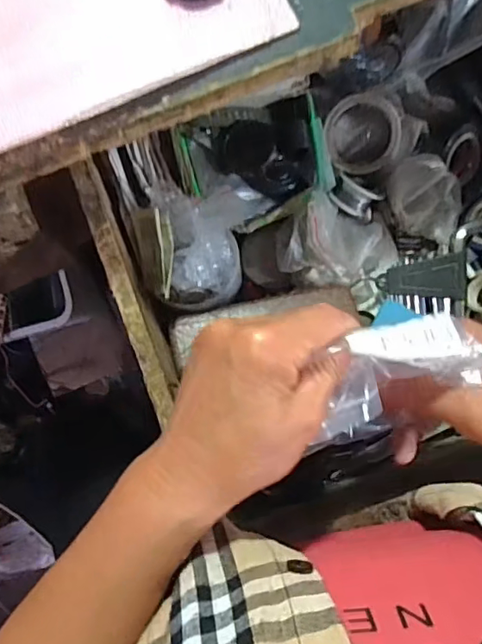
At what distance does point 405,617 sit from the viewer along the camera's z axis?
0.225 metres

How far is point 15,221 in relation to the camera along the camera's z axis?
387 millimetres

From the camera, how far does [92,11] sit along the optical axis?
0.302 metres

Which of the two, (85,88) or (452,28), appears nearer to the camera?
(85,88)

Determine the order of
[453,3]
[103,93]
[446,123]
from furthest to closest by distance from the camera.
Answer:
[446,123] > [453,3] > [103,93]

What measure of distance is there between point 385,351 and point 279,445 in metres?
0.070

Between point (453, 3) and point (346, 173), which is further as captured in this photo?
point (346, 173)

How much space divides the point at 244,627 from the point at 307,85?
0.375 meters

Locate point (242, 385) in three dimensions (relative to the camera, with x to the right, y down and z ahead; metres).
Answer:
(0.000, 0.029, 0.246)

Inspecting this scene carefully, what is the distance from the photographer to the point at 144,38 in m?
0.297

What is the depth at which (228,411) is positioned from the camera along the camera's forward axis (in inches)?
9.78

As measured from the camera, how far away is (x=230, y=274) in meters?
0.427

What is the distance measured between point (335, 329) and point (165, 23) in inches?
7.46

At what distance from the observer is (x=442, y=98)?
1.429 ft

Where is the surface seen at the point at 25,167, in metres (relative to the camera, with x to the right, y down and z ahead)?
(-0.120, -0.086, 0.298)

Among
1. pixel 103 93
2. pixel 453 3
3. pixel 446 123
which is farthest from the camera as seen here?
pixel 446 123

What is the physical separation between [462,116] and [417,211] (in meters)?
0.076

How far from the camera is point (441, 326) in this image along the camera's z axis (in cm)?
28.2

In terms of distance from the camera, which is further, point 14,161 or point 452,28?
point 452,28

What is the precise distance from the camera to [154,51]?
294 mm

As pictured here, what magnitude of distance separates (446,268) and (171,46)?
0.905ft

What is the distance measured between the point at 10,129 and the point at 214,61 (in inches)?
4.45

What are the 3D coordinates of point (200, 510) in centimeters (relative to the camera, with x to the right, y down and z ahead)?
(-1.9, 8.9, 25.3)
